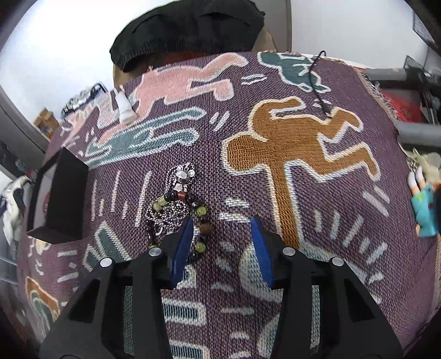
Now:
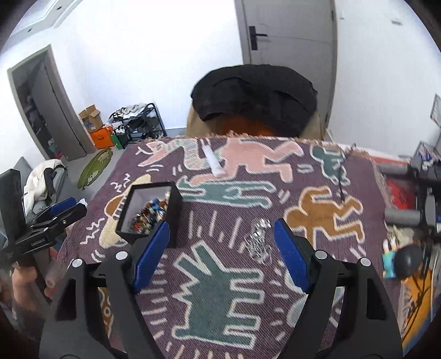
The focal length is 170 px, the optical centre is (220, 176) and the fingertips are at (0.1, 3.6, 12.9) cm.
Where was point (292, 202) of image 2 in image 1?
[235, 126]
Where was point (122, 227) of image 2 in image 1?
[34, 223]
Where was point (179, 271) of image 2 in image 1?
[87, 271]
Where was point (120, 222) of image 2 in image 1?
[31, 217]
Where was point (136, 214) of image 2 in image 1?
[46, 203]
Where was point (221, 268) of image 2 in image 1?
[126, 258]
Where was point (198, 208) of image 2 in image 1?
[101, 173]
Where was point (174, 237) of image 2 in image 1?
[79, 224]
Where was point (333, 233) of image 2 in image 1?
[325, 168]
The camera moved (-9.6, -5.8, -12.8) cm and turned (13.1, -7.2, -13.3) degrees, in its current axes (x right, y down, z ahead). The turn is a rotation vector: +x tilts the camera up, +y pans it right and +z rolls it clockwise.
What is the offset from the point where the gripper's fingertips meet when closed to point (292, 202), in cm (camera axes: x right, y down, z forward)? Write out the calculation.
Same point in image 1: (235, 126)
Lens distortion: too large to triangulate
Depth ≈ 31.6 cm
Right of the camera ≈ 14.3 cm
Down from the camera ≈ 5.2 cm
Offset = (right, down, depth) - fingertips = (14.3, 5.2, 31.6) - (0.1, 3.6, 12.9) = (14.2, 1.6, 18.7) cm
Between the fingers? no
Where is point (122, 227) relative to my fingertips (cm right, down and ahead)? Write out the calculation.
Same point in image 1: (34, 223)
Lens distortion: too large to triangulate
Depth ≈ 27.8 cm
Right of the camera ≈ -19.0 cm
Down from the camera ≈ 9.9 cm
Offset = (right, down, depth) - fingertips = (-19.0, 9.9, 27.8) - (0.1, 3.6, 12.9) = (-19.1, 6.3, 14.9) cm
Between the fingers? no
